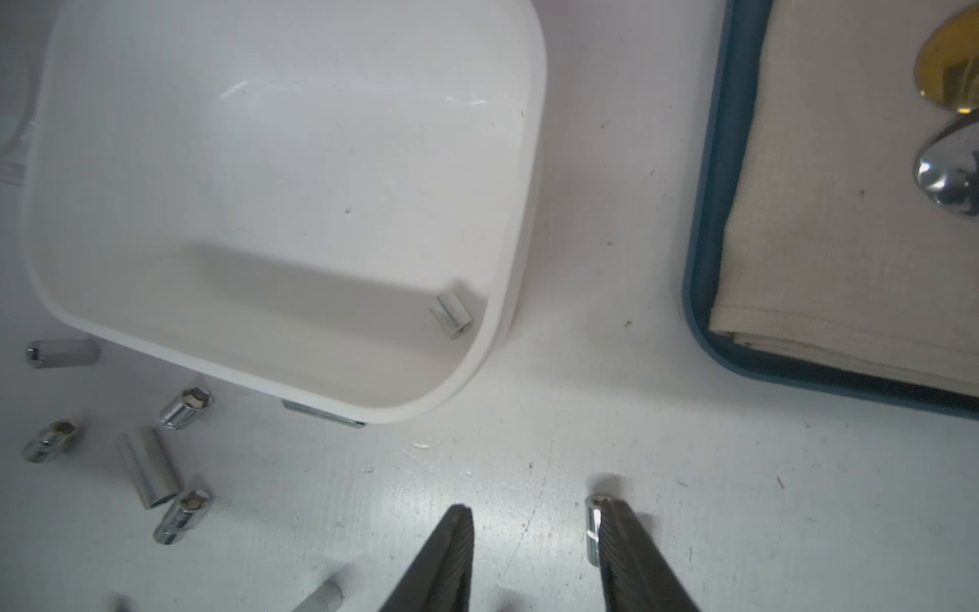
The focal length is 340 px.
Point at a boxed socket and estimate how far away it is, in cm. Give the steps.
Pixel: (452, 317)
Edges: (437, 294), (463, 333)
Span in pixels = √((463 − 437)² + (333 − 294)²) = 47 px
Actual span ≈ 2.3 cm
Distance = focal length × actual span ÷ span in pixels = 340 × 2.3 ÷ 47 = 16.6 cm
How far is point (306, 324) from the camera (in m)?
0.200
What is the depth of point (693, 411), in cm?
16.2
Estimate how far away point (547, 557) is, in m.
0.170
